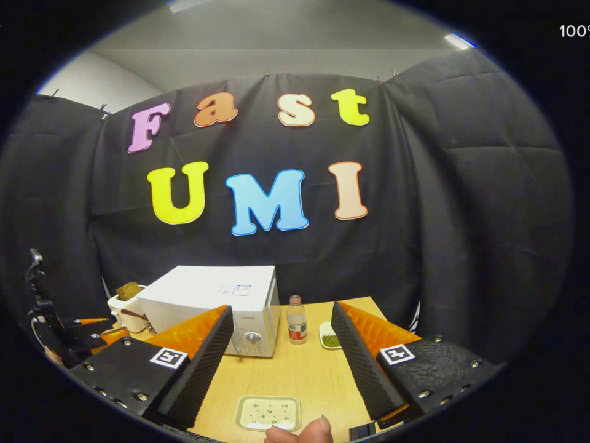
Camera distance of point (372,157) in metres? Reply in plain English. In this image, the depth of point (372,157) is roughly 0.89 m.
What's the range from the camera to point (291,243) in metres? Reply in plain English. Point (291,243) is at a depth of 0.87 m.
Of point (239,119) and point (249,293), which lies nearer to the camera? Reply in plain English. In the comparison between point (239,119) and point (249,293), the closer to the camera is point (249,293).
Checking: how far is point (396,301) from point (203,111) in metres? Reply in plain English. Measured point to point, point (396,301) and point (203,111) are 1.51 m apart.
Need depth of point (424,165) from the camera. Measure in metres. Reply in plain English. Point (424,165) has a depth from the camera of 0.77 m.
